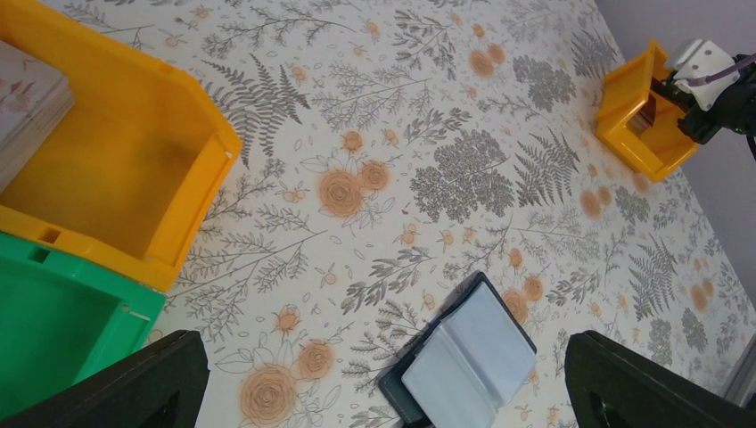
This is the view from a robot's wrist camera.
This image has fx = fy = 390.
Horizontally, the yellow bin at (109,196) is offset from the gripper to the left.
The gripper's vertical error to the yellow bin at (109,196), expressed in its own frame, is 30 millimetres down.
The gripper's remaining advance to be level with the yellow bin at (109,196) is 171 millimetres.
